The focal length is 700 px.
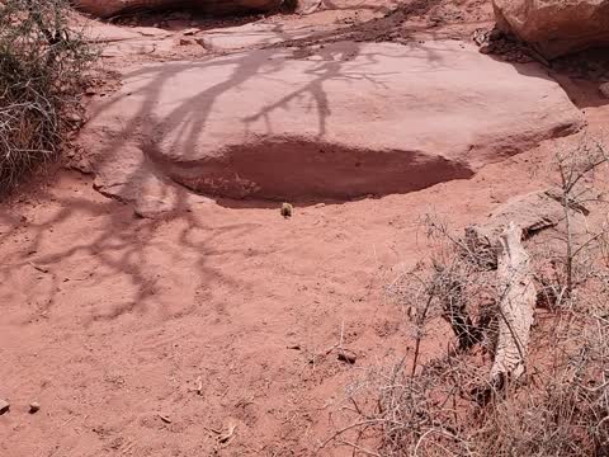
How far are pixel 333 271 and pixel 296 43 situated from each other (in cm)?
288

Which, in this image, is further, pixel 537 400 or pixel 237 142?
pixel 237 142

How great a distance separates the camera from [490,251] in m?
2.89

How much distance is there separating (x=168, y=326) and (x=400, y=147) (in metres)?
1.80

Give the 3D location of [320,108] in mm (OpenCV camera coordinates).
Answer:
(99, -749, 4387)

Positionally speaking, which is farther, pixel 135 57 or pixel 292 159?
pixel 135 57

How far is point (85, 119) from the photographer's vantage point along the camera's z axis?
4516 mm

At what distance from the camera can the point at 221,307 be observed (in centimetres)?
326

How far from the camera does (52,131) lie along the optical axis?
4352 millimetres

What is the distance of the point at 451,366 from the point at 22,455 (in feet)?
5.23

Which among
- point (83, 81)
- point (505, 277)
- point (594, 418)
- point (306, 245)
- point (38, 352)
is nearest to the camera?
point (594, 418)

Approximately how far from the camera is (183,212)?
13.4 ft

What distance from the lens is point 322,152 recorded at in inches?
165

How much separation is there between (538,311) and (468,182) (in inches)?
58.3

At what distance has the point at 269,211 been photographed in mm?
4102

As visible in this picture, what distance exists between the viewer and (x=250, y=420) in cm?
262

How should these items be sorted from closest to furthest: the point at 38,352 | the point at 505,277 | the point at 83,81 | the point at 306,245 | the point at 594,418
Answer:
the point at 594,418, the point at 505,277, the point at 38,352, the point at 306,245, the point at 83,81

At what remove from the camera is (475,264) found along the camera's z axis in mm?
2654

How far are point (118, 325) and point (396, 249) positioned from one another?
1393 millimetres

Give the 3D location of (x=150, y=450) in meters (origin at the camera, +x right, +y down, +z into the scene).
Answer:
(-0.56, 0.80, 2.53)

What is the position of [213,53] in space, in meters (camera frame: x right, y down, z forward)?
(-0.73, -1.40, 5.62)

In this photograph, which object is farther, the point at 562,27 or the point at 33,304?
the point at 562,27

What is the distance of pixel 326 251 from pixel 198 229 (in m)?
0.79
